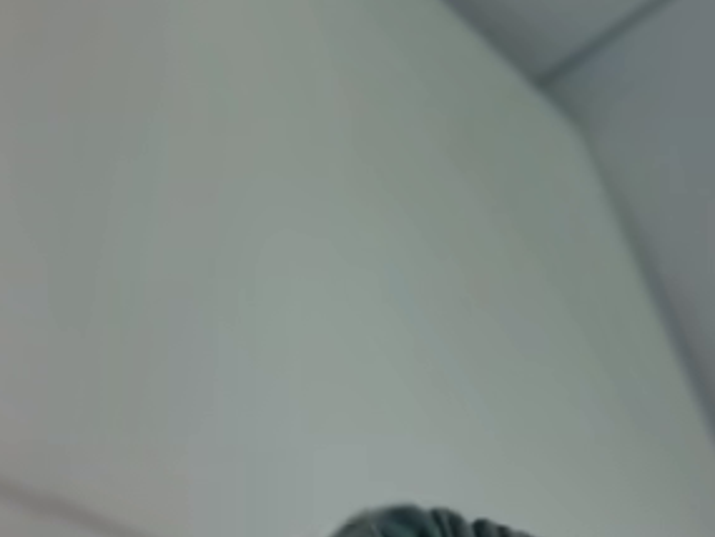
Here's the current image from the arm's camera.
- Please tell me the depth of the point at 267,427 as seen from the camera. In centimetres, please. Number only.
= 53.4
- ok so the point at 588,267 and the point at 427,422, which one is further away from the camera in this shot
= point at 588,267
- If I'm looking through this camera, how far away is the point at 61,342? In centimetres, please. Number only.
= 46.1
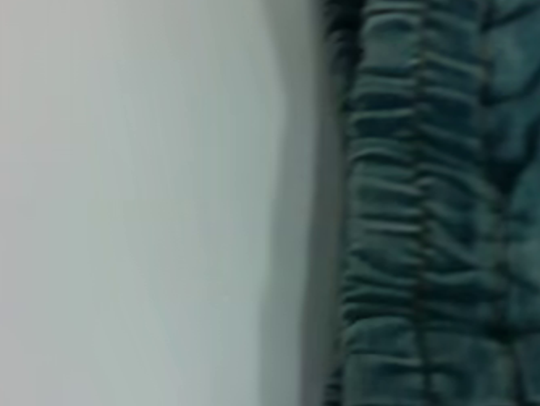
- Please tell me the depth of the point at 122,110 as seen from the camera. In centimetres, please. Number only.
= 23.0
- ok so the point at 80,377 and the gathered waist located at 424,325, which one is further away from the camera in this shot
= gathered waist located at 424,325
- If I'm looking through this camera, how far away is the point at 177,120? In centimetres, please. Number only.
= 23.7
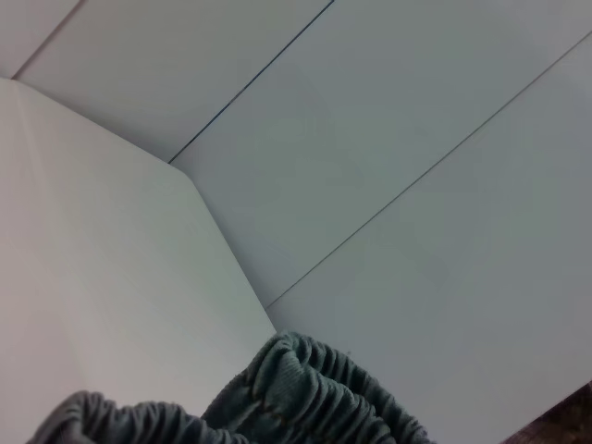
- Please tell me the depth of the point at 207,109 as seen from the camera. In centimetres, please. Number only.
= 99.9
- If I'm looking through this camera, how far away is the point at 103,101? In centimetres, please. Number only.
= 91.5
